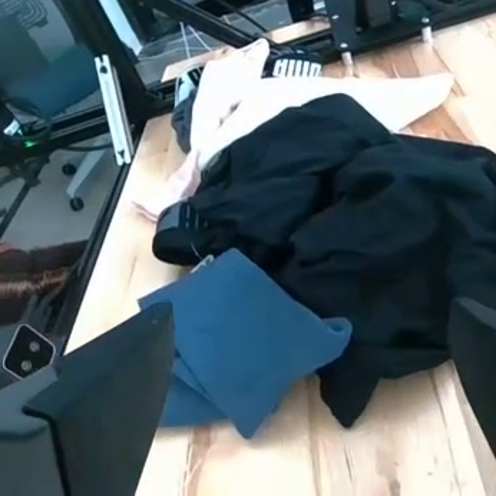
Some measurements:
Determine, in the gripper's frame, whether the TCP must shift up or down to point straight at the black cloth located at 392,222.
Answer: Down.
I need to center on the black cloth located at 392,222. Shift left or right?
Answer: Right.
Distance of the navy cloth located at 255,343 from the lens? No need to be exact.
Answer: Around 297 millimetres.
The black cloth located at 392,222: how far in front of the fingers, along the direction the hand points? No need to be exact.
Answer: Around 190 millimetres.
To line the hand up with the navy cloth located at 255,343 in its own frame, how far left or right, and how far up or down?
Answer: Left 26 millimetres, down 110 millimetres.
